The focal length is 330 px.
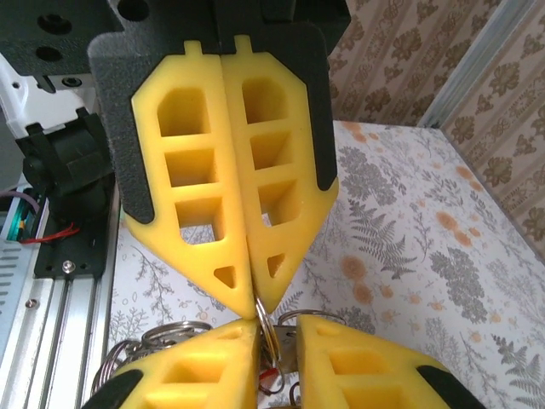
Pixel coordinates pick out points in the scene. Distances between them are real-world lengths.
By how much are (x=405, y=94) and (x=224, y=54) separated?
835 mm

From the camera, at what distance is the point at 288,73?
3.09 inches

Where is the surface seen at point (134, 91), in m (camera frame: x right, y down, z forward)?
(-0.029, -0.023, 0.069)

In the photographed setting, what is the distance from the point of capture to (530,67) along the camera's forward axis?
65.2 centimetres

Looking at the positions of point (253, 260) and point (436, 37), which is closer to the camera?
point (253, 260)

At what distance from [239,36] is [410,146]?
2.399 feet

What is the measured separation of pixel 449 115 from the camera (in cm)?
84.1

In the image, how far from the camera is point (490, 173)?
2.421 feet

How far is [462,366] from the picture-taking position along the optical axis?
42.8cm

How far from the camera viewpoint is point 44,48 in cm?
8.8

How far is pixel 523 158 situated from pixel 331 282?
0.512 m

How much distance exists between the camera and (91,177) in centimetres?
34.9

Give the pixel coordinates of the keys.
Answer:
[269,375]

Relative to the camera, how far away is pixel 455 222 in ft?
1.989

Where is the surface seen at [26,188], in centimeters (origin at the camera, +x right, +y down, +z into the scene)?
(-33.7, -2.1, 44.6)

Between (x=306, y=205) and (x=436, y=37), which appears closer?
(x=306, y=205)

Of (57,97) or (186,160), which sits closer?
(186,160)

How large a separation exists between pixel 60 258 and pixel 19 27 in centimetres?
37.5
